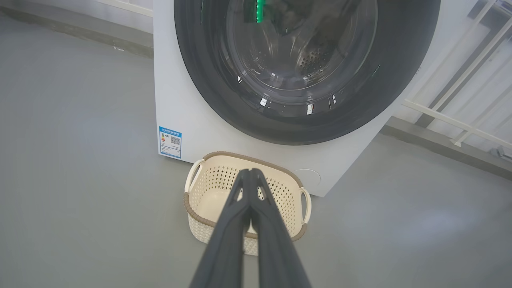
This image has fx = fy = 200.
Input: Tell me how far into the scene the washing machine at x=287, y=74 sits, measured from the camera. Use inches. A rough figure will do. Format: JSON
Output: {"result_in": 18}
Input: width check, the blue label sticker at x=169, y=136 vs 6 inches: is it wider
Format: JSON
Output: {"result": false}
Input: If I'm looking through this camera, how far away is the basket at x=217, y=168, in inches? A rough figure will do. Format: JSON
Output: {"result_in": 21}
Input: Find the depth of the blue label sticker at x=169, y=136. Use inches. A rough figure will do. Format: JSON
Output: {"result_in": 22}
